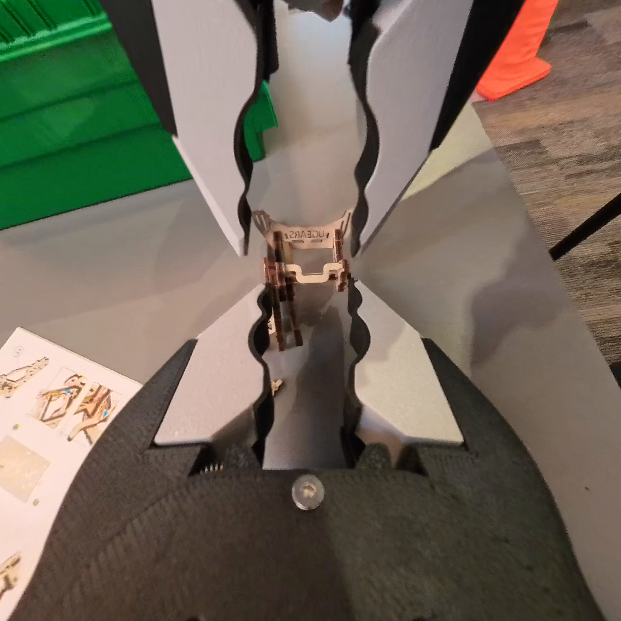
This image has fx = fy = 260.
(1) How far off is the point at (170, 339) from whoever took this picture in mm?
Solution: 178 millimetres
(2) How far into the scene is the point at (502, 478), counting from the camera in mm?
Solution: 55 millimetres
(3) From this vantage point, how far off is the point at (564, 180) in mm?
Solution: 965 millimetres
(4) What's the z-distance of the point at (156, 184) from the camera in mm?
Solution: 229 millimetres
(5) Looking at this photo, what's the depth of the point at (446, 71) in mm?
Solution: 75 millimetres
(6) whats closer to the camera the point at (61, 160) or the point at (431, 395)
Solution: The point at (431, 395)
